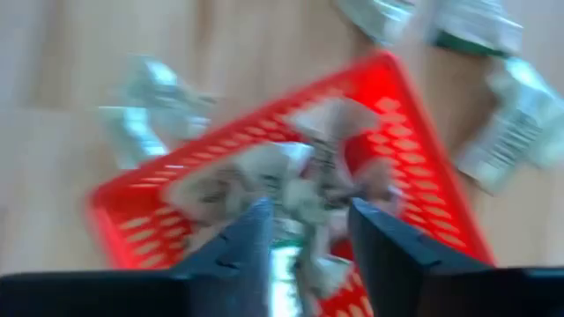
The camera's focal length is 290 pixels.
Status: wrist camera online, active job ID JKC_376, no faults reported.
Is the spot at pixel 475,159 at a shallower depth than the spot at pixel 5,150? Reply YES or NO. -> YES
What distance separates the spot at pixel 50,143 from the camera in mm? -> 190 mm from the camera.
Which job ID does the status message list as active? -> JKC_376
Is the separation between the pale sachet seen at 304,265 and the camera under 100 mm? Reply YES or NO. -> NO
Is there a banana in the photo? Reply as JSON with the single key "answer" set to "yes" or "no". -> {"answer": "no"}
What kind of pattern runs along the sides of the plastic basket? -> Rows of small holes or slots
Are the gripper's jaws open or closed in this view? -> Open
